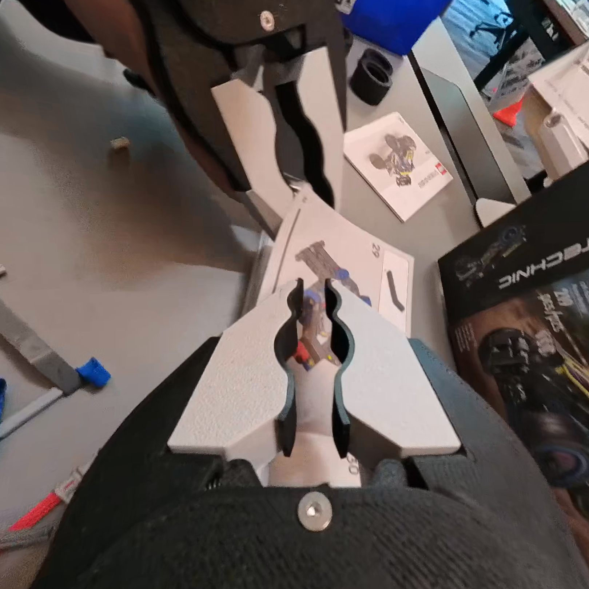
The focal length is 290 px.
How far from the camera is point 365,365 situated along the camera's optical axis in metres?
0.082

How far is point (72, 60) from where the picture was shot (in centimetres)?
20.6

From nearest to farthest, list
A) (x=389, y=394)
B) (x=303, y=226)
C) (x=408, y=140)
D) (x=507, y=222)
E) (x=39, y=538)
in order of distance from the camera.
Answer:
(x=389, y=394) → (x=39, y=538) → (x=303, y=226) → (x=507, y=222) → (x=408, y=140)

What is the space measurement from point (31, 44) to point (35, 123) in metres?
0.062

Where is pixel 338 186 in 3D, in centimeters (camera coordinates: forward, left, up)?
(17.7, -2.7, 6.4)

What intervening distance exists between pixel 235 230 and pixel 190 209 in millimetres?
30

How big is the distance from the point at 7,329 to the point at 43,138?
0.116 meters

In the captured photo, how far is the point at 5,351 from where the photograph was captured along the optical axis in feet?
0.431

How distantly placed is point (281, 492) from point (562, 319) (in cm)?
20.0

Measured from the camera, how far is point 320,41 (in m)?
0.145

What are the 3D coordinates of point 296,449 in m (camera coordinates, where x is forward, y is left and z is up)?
(0.148, -0.002, -0.081)

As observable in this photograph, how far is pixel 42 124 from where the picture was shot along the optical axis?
18.0cm

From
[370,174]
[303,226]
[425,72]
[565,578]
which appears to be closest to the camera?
[565,578]

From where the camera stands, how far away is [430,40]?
1.696 ft

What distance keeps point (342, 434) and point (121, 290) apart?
0.139m

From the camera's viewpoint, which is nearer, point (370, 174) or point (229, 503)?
point (229, 503)

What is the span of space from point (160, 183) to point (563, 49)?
2133 mm

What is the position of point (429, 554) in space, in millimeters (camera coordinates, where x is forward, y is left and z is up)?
(42, -21, -40)

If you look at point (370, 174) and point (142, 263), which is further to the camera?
point (370, 174)

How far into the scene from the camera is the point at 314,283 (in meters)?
0.163

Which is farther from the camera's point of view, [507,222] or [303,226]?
[507,222]

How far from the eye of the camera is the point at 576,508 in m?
0.144

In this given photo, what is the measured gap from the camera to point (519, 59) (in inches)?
73.73
